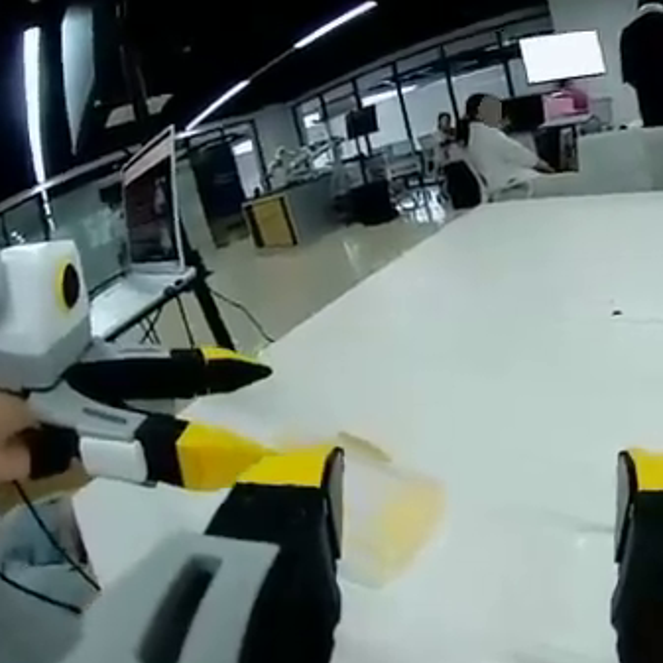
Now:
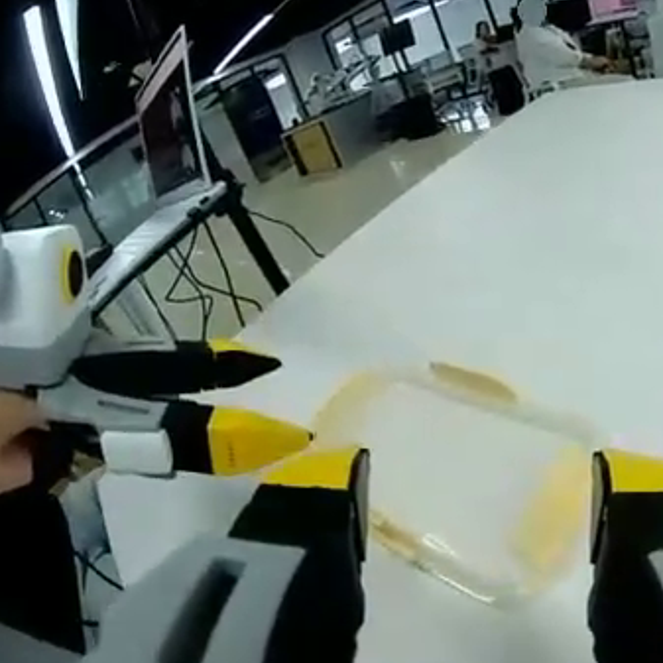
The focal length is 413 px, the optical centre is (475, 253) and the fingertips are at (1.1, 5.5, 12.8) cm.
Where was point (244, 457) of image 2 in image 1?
[211, 474]
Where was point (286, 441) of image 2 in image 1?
[246, 464]
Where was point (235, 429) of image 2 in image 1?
[203, 447]
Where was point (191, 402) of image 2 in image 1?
[170, 415]
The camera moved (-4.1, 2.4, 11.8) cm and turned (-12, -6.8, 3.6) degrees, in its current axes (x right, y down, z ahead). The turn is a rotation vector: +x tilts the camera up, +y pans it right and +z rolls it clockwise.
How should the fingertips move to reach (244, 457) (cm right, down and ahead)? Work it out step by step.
In image 1: (211, 474)
Lens distortion: too large to triangulate
Depth by eye ~ 13.4 cm
Right of the camera ~ -9.3 cm
Down from the camera ~ 8.3 cm
Offset = (right, down, depth) - fingertips = (-9.3, 8.3, 13.4) - (1.1, 5.5, 12.8) = (-10.4, 2.8, 0.6) cm
Between the fingers? no
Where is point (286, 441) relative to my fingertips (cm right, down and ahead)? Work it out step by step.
In image 1: (246, 464)
Lens distortion: too large to triangulate
Depth by eye ~ 14.6 cm
Right of the camera ~ -7.8 cm
Down from the camera ~ 7.8 cm
Offset = (right, down, depth) - fingertips = (-7.8, 7.8, 14.6) - (1.1, 5.5, 12.8) = (-8.9, 2.3, 1.8) cm
Between the fingers? no
